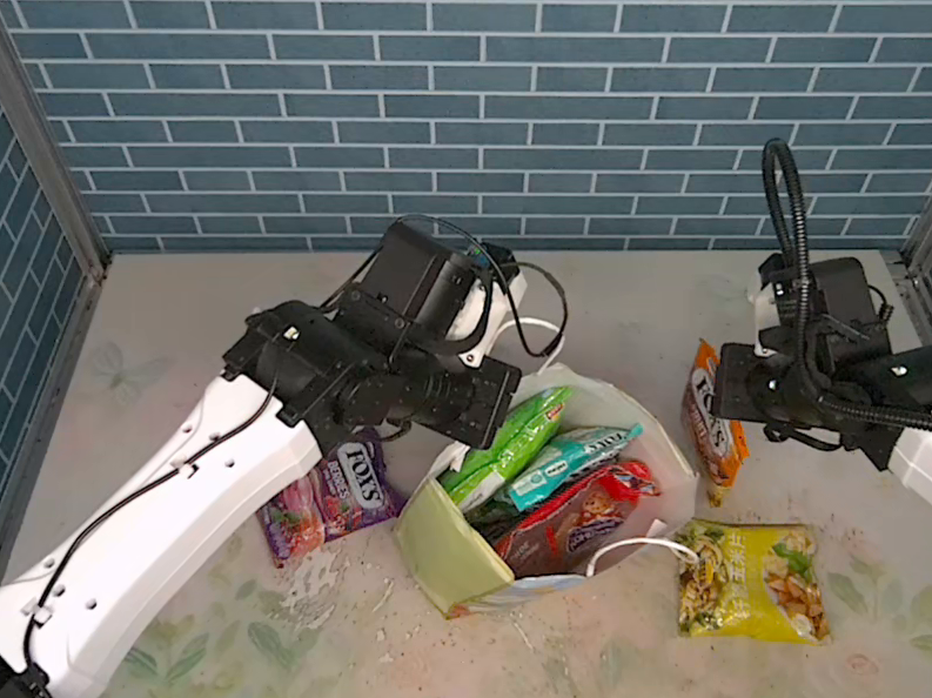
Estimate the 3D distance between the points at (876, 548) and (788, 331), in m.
0.406
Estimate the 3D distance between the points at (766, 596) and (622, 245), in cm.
56.1
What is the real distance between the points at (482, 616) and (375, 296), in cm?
48.7
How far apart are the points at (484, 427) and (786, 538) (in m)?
0.469
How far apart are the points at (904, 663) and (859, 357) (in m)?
0.439
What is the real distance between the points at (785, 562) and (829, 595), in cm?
6.3
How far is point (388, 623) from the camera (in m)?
0.901
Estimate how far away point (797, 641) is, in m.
0.873
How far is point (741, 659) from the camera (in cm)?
87.7
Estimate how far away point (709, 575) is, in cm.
90.1
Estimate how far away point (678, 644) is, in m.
0.885
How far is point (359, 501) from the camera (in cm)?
95.4
